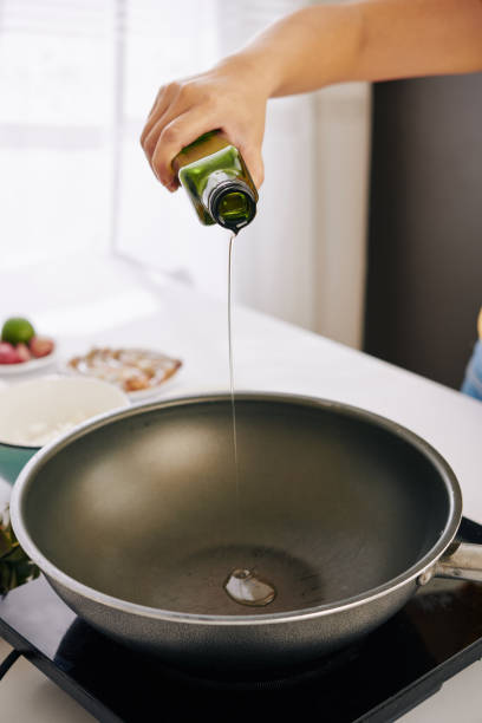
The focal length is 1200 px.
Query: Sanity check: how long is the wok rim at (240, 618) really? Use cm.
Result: My estimate is 38.3cm.
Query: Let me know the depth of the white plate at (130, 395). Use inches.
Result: Looks like 64.5in.
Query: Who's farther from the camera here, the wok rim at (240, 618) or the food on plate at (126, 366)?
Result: That's the food on plate.
